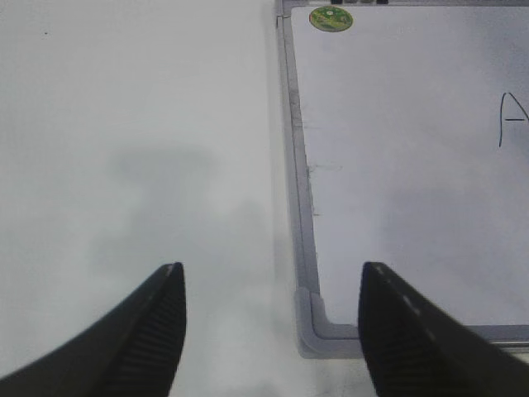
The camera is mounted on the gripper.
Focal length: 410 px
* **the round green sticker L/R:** right
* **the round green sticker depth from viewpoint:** 47.5 centimetres
